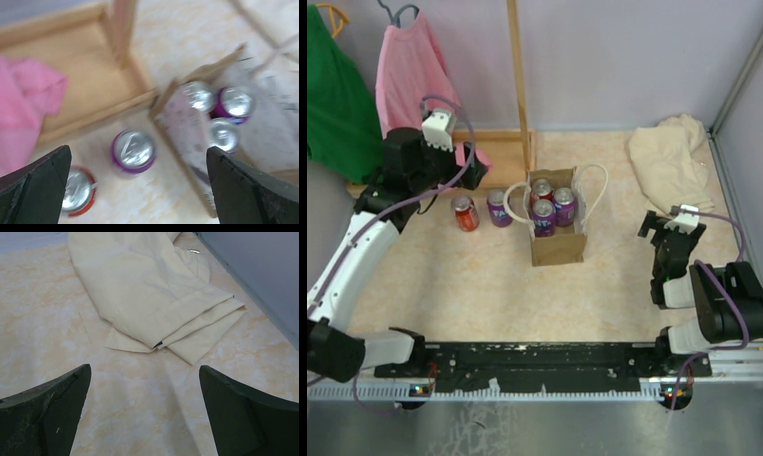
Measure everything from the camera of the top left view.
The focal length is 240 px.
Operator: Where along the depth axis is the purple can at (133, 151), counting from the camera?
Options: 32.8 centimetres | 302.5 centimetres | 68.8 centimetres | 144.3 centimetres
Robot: 32.8 centimetres
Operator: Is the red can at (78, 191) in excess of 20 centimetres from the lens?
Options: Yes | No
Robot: Yes
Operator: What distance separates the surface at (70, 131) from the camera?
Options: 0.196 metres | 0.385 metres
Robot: 0.385 metres
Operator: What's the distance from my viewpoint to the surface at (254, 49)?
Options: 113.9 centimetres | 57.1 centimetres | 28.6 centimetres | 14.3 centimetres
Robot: 57.1 centimetres
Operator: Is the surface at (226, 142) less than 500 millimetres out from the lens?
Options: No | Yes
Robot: Yes
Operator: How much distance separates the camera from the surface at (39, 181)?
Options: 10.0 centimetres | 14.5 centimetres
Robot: 10.0 centimetres
